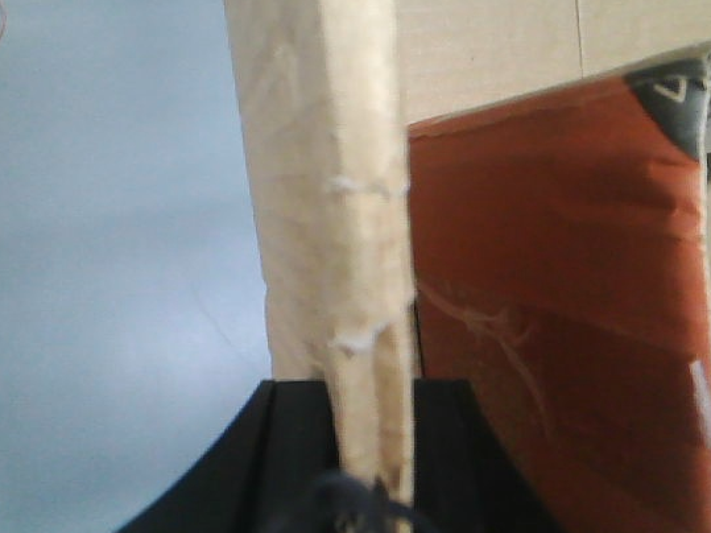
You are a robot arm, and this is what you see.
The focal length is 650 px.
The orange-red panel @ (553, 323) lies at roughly 182 mm from the camera.
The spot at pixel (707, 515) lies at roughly 145 mm from the camera.
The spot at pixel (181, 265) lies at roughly 1095 mm from the camera.
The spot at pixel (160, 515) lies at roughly 76 mm from the camera.
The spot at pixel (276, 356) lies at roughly 182 mm from the camera.
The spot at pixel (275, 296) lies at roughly 175 mm from the camera.
